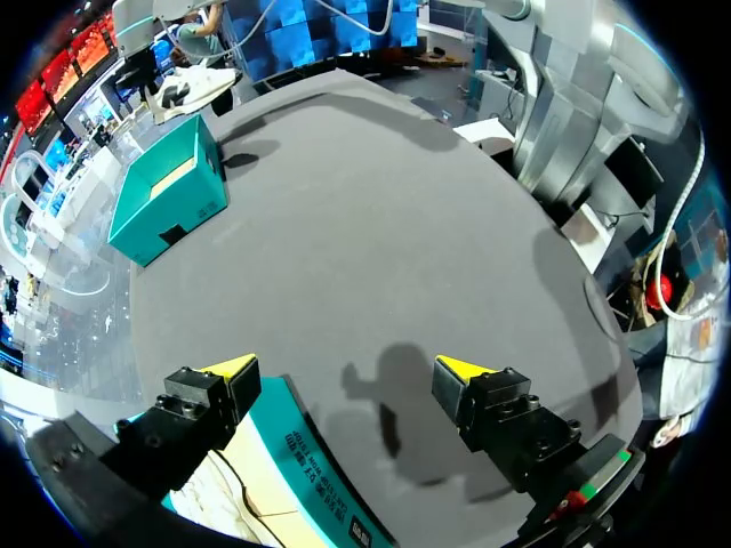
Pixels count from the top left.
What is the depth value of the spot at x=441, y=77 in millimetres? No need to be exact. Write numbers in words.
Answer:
two thousand three hundred thirty-one millimetres
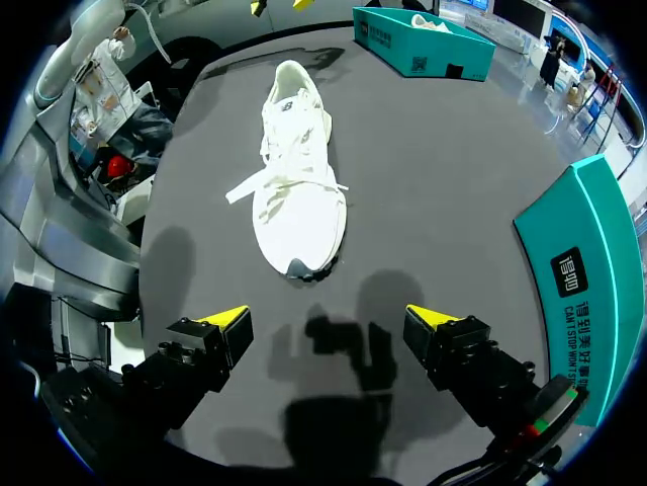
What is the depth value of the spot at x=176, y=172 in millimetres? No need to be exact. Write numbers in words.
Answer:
three hundred forty-nine millimetres
